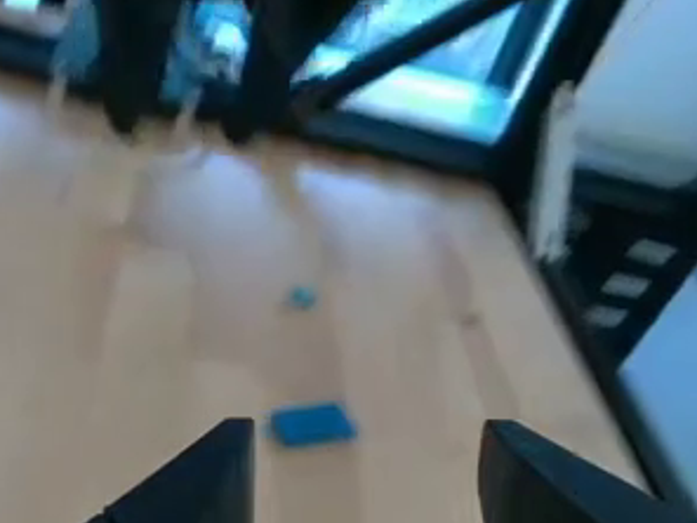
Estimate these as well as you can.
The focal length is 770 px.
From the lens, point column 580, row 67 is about 27.6 inches away.
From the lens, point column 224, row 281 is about 19.0 inches away.
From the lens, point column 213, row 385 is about 16.0 inches away.
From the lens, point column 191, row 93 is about 25.2 inches away.
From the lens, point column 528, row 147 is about 28.2 inches away.
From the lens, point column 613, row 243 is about 30.2 inches away.
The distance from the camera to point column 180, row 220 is 20.6 inches.
